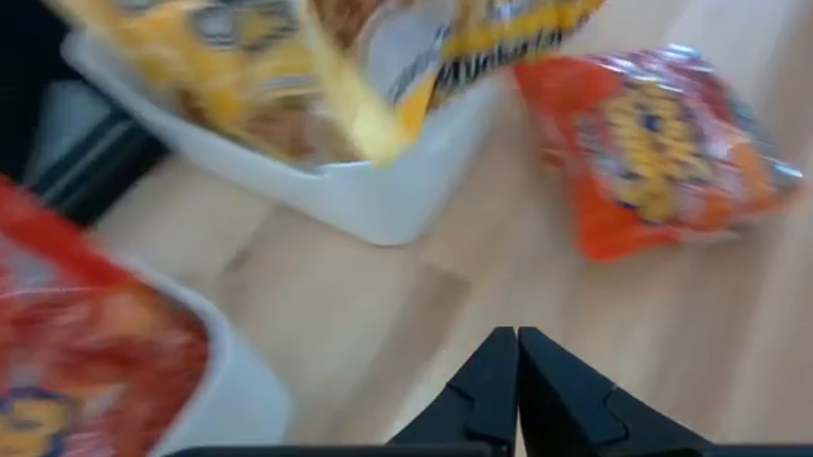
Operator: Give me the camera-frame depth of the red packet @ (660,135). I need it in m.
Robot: It's 0.232 m away.
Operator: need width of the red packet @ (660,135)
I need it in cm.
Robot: It's about 10.6 cm across.
